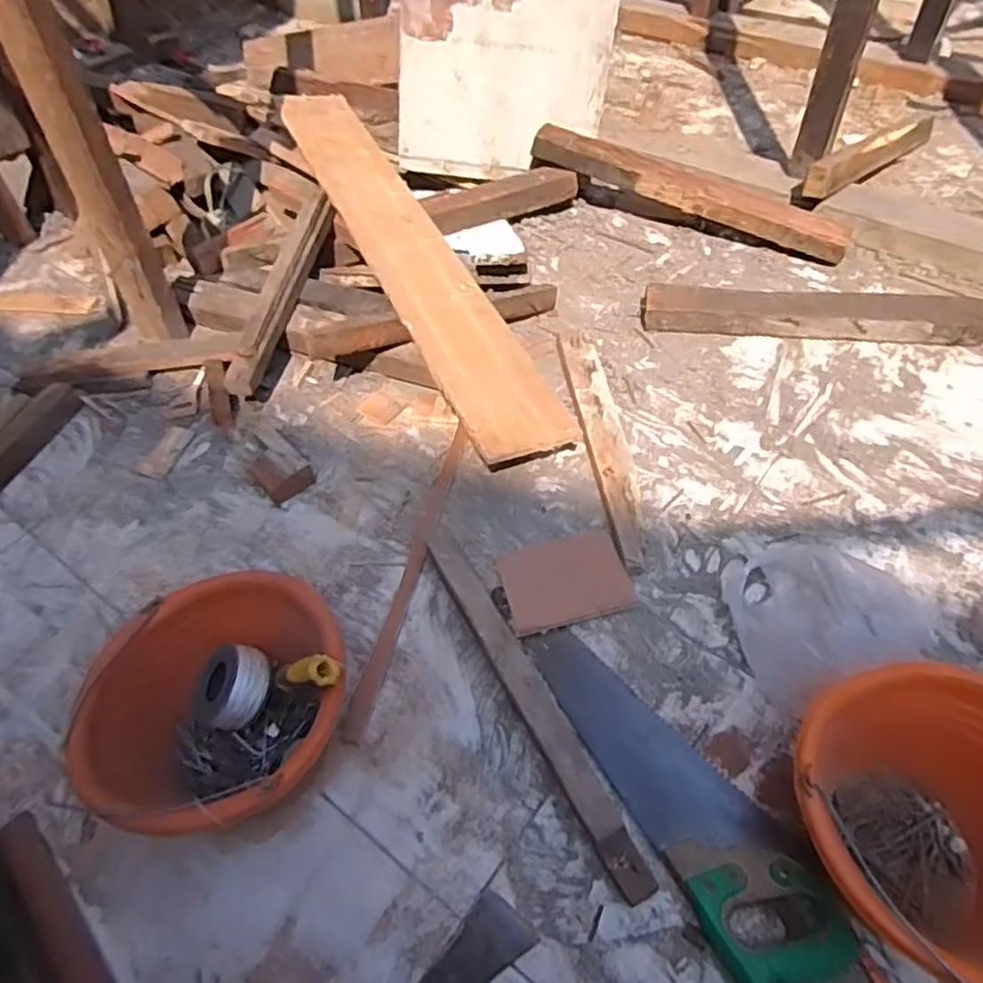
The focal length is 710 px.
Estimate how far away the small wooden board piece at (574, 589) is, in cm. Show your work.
Edge pixels: (505, 598), (623, 566)
Real span ≈ 16.1 cm
Span in pixels = √((623 - 505)² + (598 - 566)²) = 122 px
Depth = focal length · real span / span in pixels = 710 · 16.1 / 122 = 93.7 cm
